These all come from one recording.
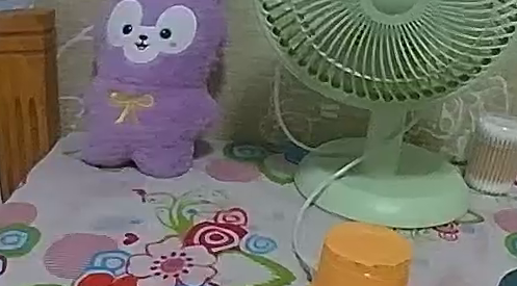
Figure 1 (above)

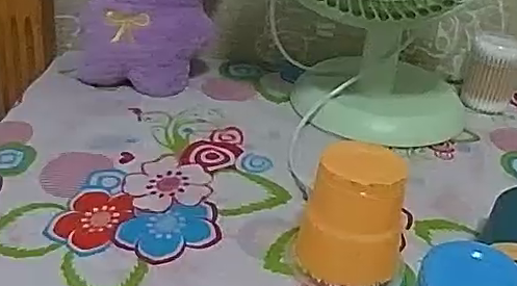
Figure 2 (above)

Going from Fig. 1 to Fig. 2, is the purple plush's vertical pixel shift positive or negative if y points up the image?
positive
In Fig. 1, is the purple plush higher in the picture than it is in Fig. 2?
no
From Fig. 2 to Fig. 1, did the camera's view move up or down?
up
